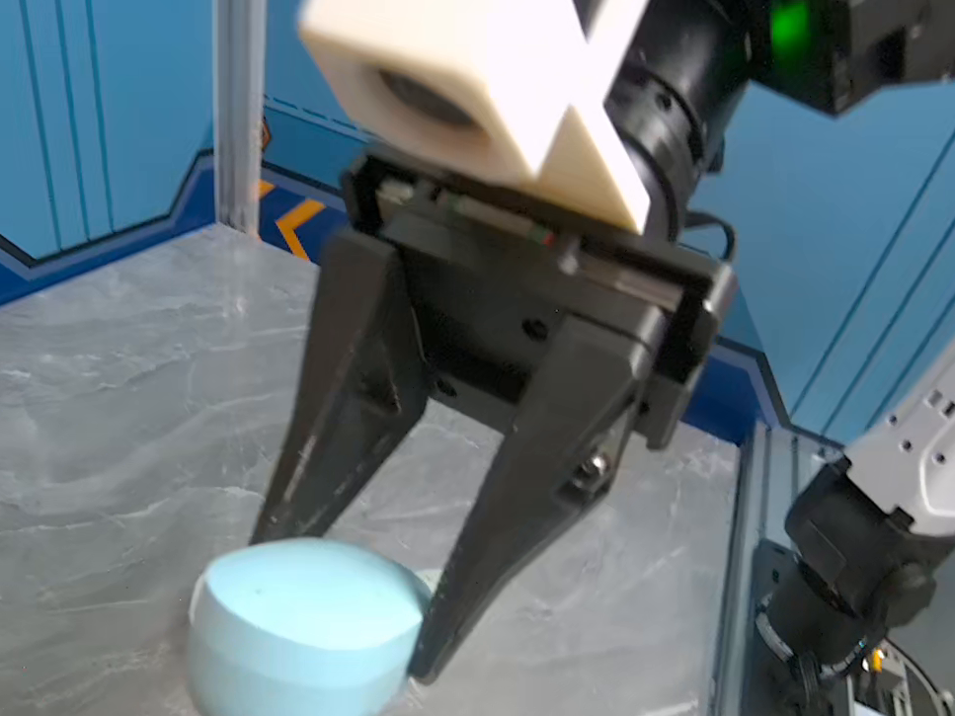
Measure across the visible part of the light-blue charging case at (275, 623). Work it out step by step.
Real size ≈ 4.2 cm
Edge pixels: (203, 573), (387, 702)
Size in pixels = √((387 − 203)² + (702 − 573)²) = 225 px
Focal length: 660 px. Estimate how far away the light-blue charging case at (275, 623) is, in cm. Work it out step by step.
Depth = focal length × real size / size in pixels = 660 × 4.2 / 225 = 12.3 cm
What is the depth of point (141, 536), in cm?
47.4
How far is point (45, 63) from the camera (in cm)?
63.7
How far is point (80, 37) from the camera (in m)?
0.66
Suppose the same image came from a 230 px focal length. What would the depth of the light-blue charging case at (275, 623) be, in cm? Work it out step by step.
Depth = focal length × real size / size in pixels = 230 × 4.2 / 225 = 4.3 cm
